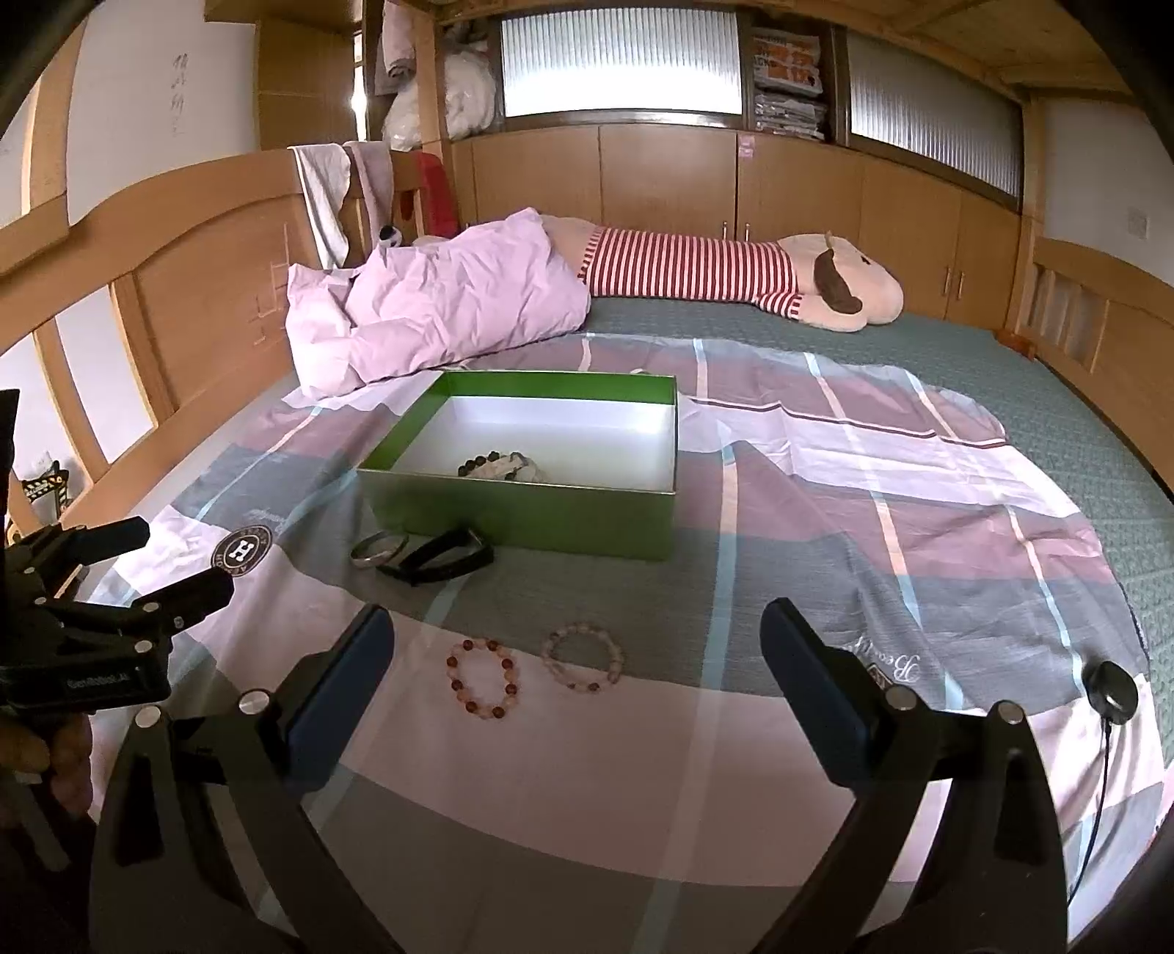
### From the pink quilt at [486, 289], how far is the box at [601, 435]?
0.386 metres

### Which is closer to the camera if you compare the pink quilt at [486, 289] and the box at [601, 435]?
the box

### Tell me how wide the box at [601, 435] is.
0.299 metres

